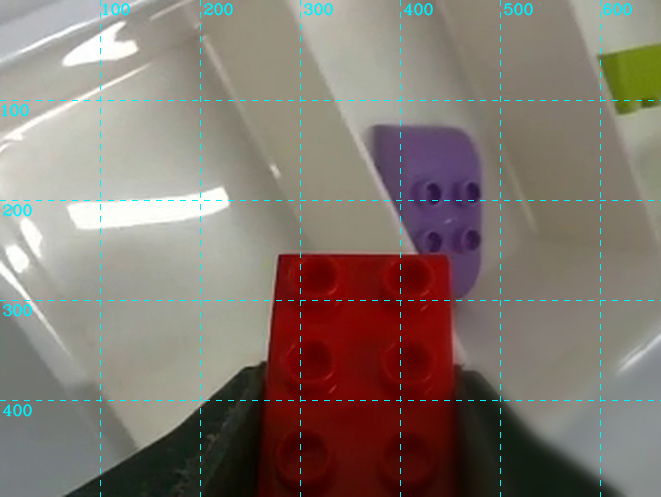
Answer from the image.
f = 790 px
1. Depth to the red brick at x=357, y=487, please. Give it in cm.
12.0 cm
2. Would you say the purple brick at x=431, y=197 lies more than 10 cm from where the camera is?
yes
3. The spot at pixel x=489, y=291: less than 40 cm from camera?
yes
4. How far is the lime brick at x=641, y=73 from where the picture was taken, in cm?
29.3 cm
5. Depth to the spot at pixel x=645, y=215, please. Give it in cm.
25.1 cm
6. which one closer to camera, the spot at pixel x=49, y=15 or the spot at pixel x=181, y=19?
the spot at pixel x=49, y=15
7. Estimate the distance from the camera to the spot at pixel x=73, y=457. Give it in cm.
23.7 cm
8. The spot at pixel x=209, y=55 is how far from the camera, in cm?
24.8 cm
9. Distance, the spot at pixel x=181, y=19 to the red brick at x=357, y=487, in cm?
12.9 cm
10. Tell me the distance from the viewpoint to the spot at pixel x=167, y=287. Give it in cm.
24.7 cm
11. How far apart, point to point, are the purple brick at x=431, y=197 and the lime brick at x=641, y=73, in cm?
10.3 cm
